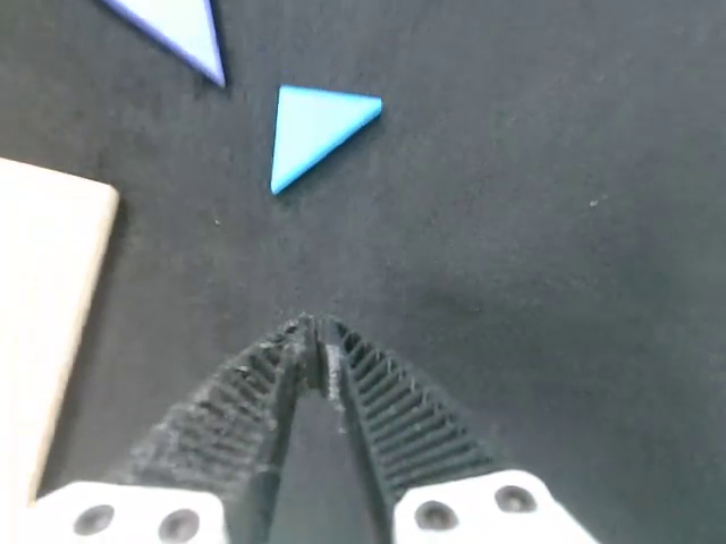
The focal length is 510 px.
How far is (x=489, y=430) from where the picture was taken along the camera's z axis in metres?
0.180

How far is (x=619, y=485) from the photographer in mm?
185

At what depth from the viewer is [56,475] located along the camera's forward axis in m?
0.166

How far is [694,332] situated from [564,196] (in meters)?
0.070

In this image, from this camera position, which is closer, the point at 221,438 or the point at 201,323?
the point at 221,438

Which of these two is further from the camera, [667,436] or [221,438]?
[667,436]

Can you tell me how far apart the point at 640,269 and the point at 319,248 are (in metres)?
0.117

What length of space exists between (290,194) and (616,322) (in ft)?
0.410

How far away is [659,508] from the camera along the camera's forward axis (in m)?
0.186

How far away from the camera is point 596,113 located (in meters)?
0.189

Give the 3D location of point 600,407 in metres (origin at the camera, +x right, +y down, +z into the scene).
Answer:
(0.087, 0.051, 0.185)

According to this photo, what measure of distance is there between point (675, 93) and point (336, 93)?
0.126 metres

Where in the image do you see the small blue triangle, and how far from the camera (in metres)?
(318,129), 0.169 metres

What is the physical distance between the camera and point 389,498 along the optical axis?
0.079 m

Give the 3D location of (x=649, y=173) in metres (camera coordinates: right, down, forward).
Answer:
(0.108, -0.033, 0.190)

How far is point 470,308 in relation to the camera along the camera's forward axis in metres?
0.181

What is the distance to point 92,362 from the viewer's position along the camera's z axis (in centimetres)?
16.8
